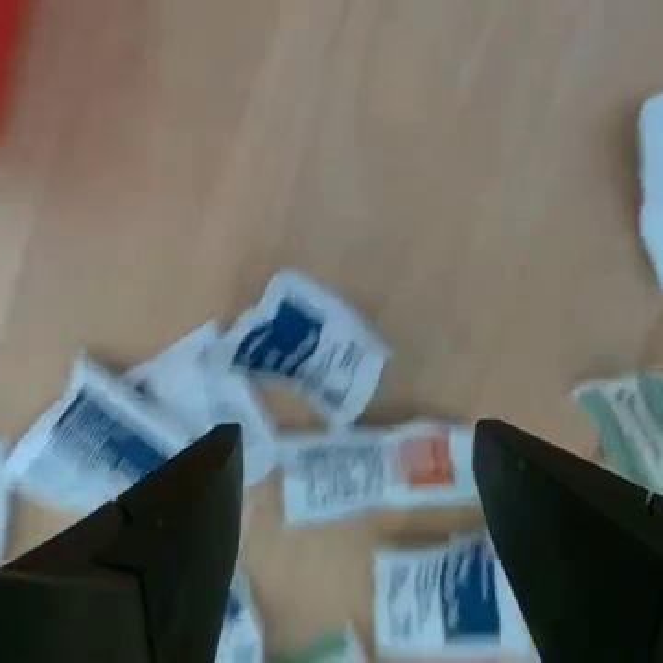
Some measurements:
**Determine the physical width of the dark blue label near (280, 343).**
~1.7 cm.

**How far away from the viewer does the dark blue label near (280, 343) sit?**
~17.8 cm.

